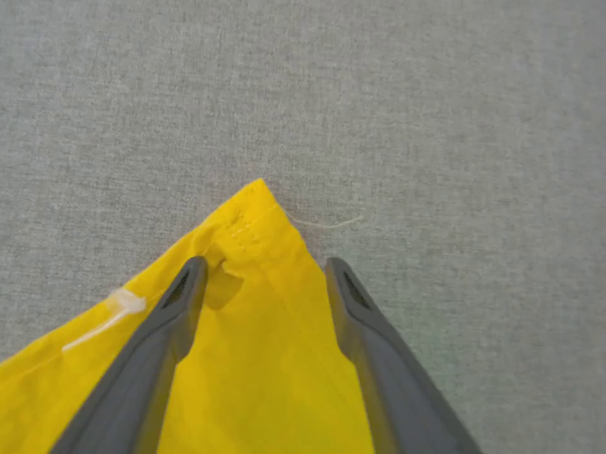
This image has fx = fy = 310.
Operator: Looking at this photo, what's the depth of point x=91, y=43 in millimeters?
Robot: Point x=91, y=43 has a depth from the camera of 112mm.
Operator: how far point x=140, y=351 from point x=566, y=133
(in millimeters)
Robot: From point x=140, y=351 to point x=566, y=133 it is 189mm.
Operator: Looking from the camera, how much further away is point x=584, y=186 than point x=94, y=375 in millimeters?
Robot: The distance from the camera to point x=584, y=186 minus the distance to point x=94, y=375 comes out to 54mm.
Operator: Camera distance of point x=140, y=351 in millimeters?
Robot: Point x=140, y=351 lies at roughly 66mm from the camera.
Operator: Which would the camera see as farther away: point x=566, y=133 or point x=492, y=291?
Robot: Of the two, point x=566, y=133 and point x=492, y=291, the farther is point x=566, y=133.
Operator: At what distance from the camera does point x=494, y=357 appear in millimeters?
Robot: The scene depth at point x=494, y=357 is 123mm.
